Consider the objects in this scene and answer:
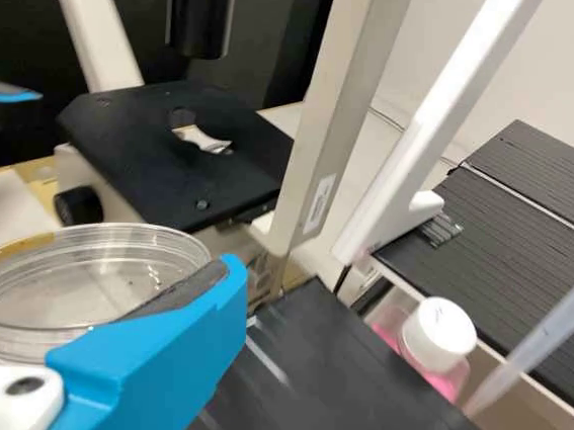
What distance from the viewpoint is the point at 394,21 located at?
274mm

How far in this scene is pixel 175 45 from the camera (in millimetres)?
368

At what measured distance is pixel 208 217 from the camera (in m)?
0.351

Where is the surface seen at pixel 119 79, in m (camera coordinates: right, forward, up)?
(-0.196, 0.541, 0.159)

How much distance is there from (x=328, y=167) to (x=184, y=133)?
7.25 inches

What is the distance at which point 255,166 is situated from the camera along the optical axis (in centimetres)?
42.3

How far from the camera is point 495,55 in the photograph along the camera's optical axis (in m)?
0.296

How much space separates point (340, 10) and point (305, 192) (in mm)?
118

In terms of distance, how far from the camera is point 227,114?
0.494 m

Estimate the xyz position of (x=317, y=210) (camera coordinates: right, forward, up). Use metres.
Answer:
(0.024, 0.353, 0.003)

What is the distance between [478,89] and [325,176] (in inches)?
4.67

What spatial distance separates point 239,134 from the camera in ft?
1.529

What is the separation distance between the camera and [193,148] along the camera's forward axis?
0.425 meters

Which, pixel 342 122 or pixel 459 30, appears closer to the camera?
pixel 342 122

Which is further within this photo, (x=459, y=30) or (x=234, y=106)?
(x=459, y=30)

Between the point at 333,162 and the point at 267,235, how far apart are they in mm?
80

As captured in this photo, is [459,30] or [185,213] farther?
[459,30]

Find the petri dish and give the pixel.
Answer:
(80,297)
